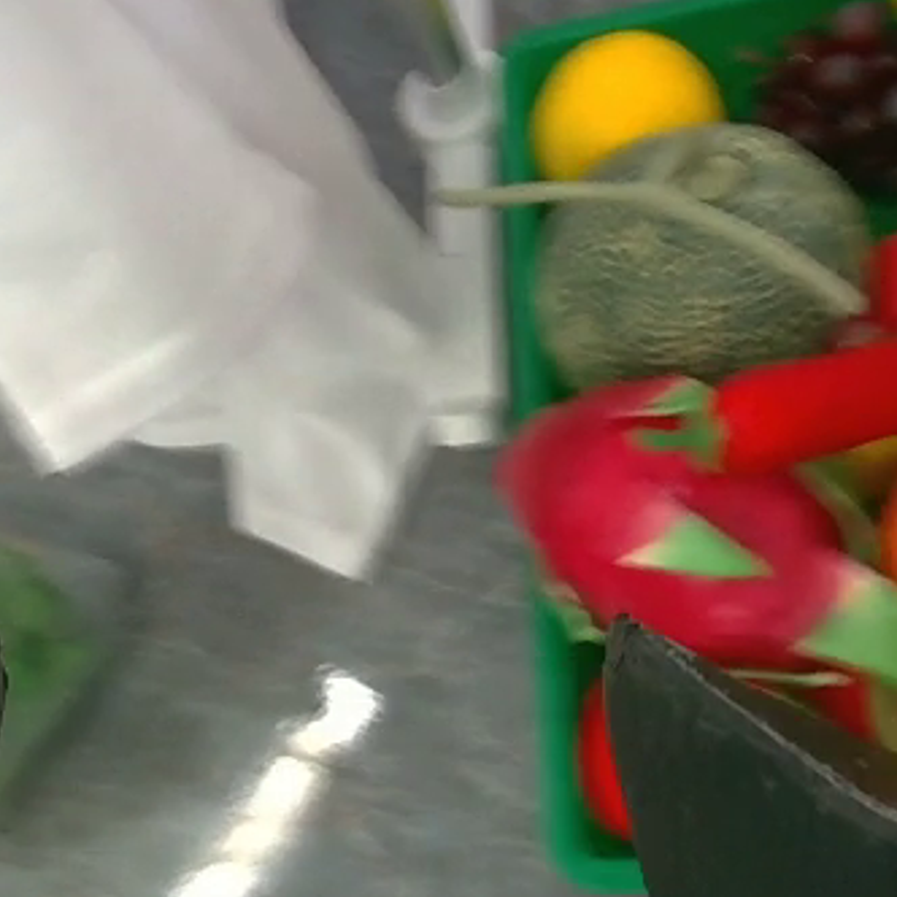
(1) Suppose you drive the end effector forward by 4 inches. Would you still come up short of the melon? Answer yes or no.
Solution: yes
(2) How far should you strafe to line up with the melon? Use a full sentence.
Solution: Relative to the jaws, the side-to-side position of the melon is 6 inches to the right.
